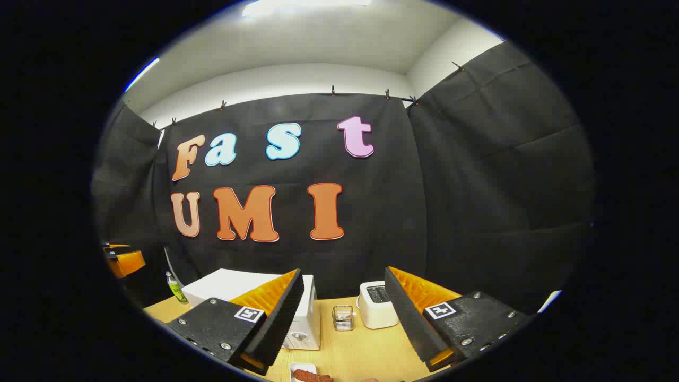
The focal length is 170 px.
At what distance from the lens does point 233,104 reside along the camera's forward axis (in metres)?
0.82

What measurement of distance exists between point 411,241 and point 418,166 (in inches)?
18.45

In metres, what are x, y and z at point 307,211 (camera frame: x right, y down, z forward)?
(-0.151, 0.085, 0.762)

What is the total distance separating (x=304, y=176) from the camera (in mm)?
782

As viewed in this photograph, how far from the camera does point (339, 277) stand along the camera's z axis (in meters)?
0.74

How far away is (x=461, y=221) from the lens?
2.099ft

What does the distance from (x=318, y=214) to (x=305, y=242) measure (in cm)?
15.7

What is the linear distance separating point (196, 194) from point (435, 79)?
7.016 feet

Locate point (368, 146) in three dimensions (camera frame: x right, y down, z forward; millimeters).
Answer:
(148, -290, 855)

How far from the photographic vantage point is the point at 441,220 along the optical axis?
76.0 cm

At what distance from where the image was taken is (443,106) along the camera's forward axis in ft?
2.32

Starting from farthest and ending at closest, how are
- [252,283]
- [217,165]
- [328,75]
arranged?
[328,75] > [217,165] > [252,283]

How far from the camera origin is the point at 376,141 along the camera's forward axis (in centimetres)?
86.9

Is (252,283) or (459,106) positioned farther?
(459,106)

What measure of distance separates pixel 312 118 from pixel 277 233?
697 millimetres

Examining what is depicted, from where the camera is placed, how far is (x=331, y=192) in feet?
2.58

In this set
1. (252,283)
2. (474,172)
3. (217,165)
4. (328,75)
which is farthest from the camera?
(328,75)

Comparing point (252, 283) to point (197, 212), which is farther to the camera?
point (197, 212)

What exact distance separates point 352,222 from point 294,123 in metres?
0.65

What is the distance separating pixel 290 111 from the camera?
2.695 ft

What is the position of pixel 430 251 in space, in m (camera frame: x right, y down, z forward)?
(0.497, 0.357, 0.801)

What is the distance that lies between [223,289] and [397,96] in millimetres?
1538

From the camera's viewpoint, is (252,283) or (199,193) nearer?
(252,283)
